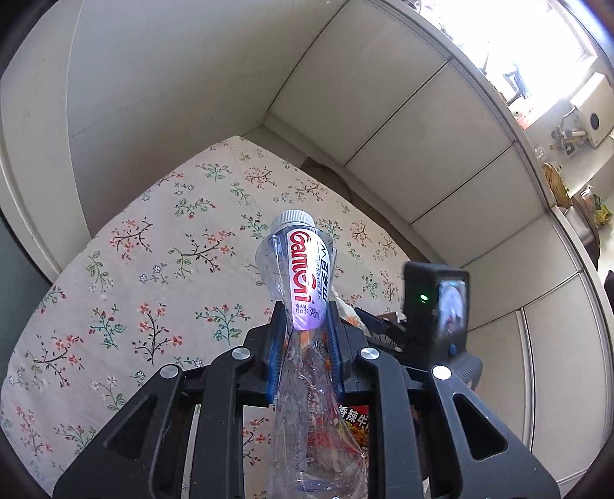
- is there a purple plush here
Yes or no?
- no
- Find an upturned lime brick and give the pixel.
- No upturned lime brick in view, so I can't say.
